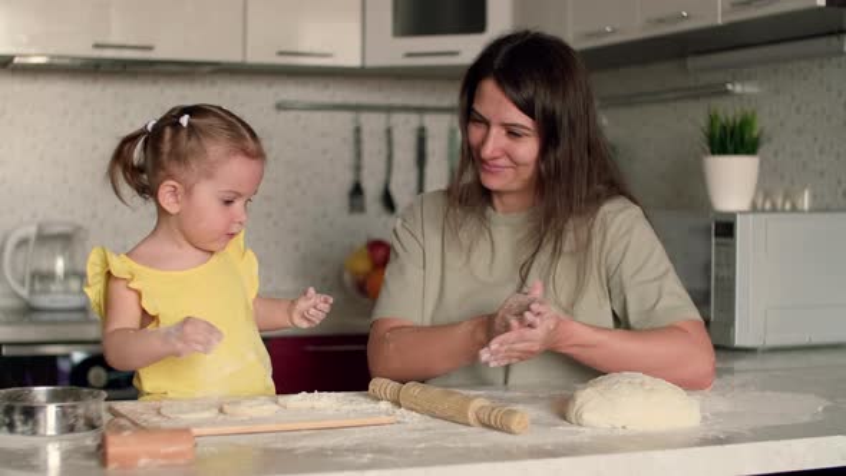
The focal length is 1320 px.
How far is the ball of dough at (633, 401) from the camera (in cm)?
166.5
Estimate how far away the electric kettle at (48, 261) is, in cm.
358.8
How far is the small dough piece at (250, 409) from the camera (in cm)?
166.9
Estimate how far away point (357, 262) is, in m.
3.875
